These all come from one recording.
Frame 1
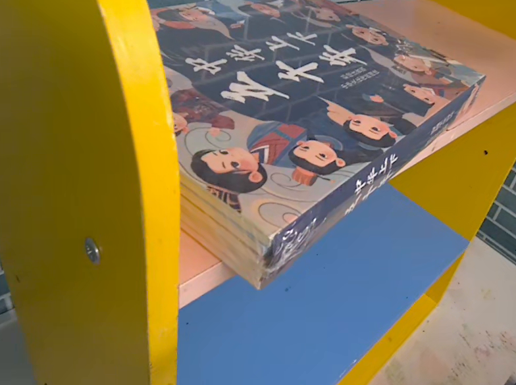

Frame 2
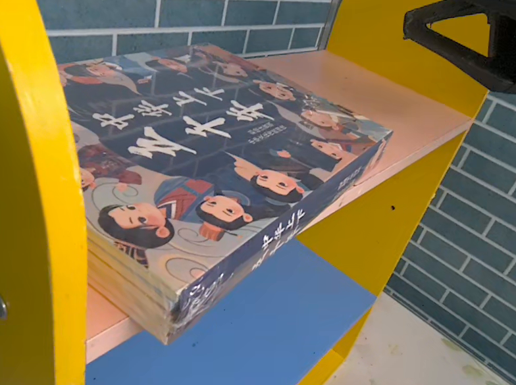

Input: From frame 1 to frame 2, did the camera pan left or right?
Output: right
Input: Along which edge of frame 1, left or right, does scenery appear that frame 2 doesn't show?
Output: left
